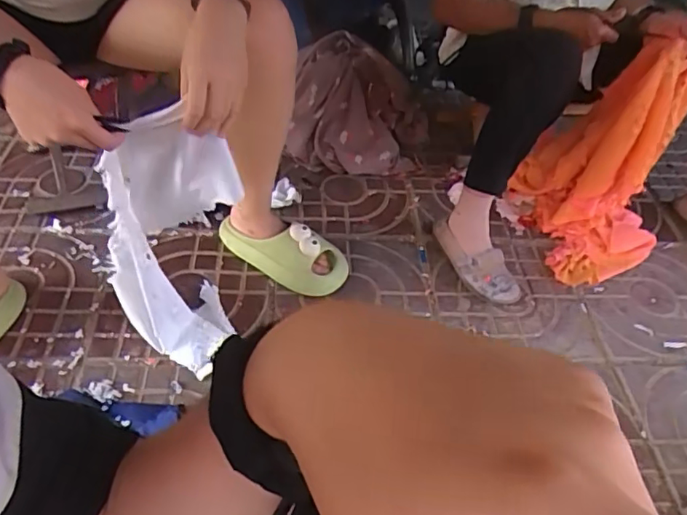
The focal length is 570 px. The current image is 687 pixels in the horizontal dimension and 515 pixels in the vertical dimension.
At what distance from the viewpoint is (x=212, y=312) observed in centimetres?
100.0

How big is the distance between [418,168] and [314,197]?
258mm

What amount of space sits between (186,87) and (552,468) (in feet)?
1.813

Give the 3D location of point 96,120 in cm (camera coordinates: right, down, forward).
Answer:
(-24.8, -13.7, 57.0)

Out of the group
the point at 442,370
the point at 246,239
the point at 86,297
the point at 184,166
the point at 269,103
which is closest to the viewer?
the point at 442,370

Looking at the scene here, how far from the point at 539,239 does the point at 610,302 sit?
0.649ft

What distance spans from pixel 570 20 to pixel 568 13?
0.012 metres

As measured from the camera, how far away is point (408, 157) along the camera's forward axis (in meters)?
1.310

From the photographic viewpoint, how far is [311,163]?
1242 mm

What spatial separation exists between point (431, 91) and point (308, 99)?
36.6 cm

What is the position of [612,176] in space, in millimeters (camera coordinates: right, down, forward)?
(527, -159, 1115)

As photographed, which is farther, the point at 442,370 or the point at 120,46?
the point at 120,46

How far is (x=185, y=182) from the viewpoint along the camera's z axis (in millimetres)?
718

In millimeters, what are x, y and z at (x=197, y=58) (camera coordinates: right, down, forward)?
(-144, -196, 561)

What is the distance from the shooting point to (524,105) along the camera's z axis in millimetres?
1001

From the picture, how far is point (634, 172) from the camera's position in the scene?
1.081 metres

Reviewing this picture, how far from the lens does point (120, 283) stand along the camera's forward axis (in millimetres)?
830

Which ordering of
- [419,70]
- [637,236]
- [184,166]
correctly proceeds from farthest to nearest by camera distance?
[419,70] → [637,236] → [184,166]

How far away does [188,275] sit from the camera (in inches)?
40.63

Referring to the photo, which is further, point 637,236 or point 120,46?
point 637,236

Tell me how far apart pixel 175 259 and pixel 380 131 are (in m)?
0.522

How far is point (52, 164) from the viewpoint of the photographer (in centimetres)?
105.1

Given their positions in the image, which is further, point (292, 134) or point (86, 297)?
point (292, 134)
